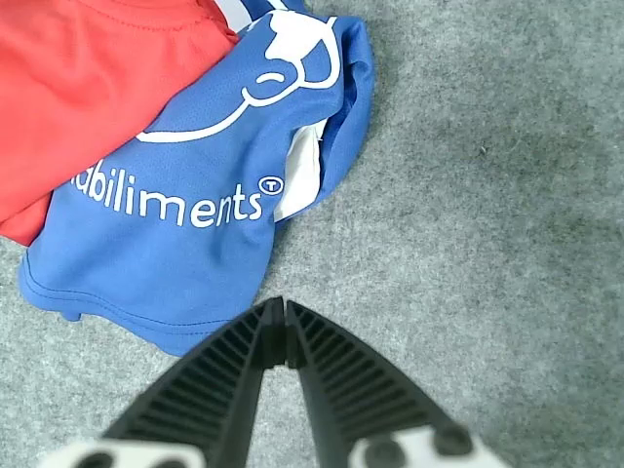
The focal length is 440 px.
Between the spot at pixel <327, 128> and the red shirt at <89, 88>, the more distant from the lens is the spot at pixel <327, 128>.
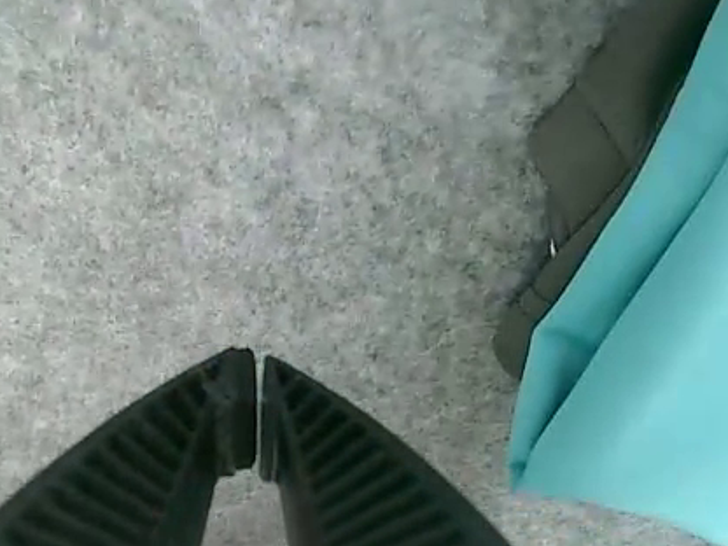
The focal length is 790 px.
Between the dark garment at <618, 132> and the spot at pixel <186, 261>, the more distant from the lens is the spot at pixel <186, 261>.
